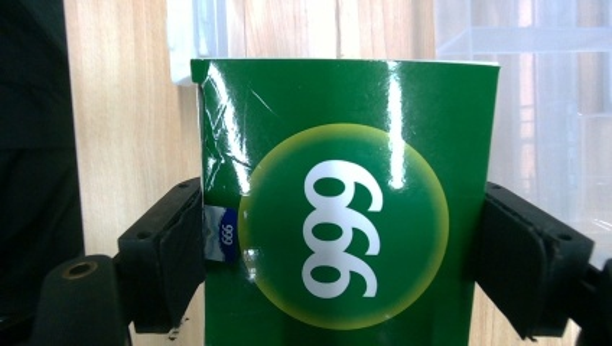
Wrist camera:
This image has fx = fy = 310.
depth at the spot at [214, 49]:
0.16 meters
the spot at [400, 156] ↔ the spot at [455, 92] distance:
0.02 meters
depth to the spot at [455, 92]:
0.08 meters
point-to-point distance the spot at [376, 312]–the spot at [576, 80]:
0.32 meters
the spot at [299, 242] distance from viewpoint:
0.08 meters
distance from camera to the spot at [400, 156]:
0.08 meters
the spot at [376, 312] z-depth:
0.08 meters
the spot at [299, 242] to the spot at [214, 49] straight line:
0.12 meters
